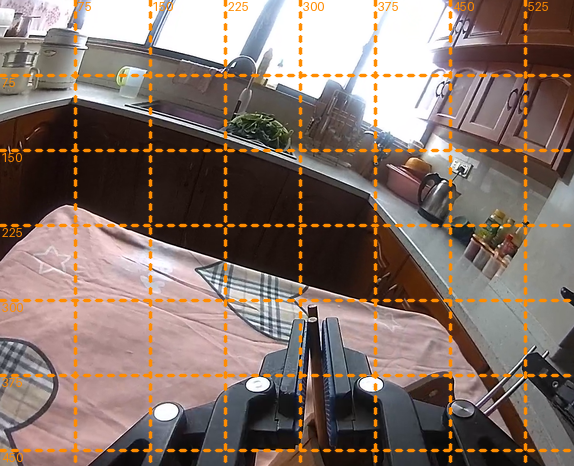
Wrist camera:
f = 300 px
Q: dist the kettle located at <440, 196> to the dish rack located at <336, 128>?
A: 0.64 meters
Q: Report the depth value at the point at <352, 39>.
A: 1.63 meters
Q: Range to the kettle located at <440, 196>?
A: 1.32 meters
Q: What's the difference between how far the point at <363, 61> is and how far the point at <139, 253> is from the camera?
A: 1.26 meters
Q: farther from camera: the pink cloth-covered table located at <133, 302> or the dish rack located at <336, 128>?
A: The dish rack
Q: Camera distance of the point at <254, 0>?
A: 1.48 meters
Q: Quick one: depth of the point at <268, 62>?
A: 1.51 meters
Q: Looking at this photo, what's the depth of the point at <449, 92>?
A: 1.31 meters
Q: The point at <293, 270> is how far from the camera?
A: 1.44 meters
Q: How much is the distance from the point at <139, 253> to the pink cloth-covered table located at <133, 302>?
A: 0.11 meters
